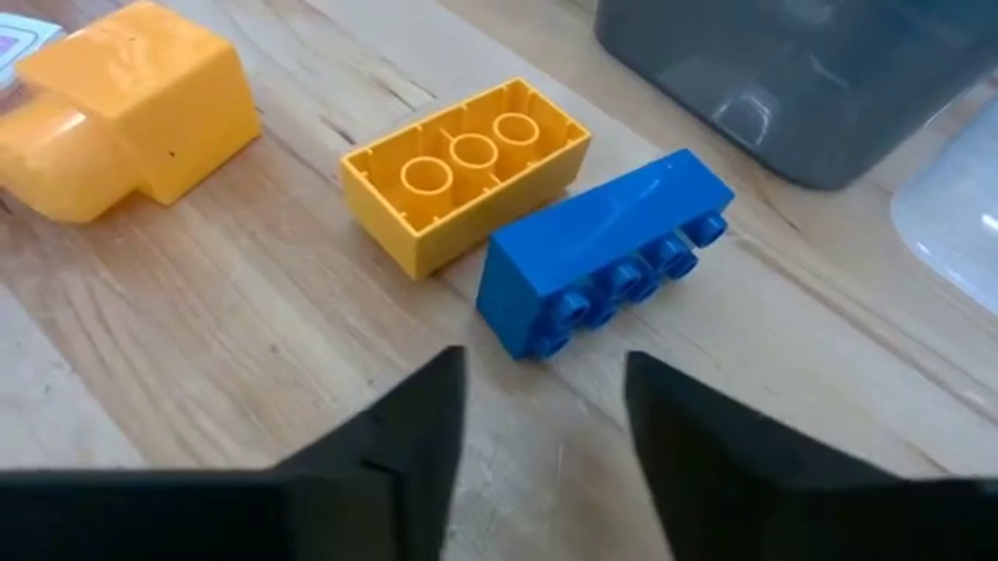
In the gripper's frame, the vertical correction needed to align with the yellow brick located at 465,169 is 1.5 inches up.
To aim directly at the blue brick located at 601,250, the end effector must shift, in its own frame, up.
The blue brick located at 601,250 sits 1.1 inches from the gripper's fingertips.
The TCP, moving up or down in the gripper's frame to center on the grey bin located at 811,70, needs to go 2.5 inches up.
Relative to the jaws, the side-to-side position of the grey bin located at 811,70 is 3.3 inches to the right.
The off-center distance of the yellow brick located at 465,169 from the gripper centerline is 0.8 inches to the left.
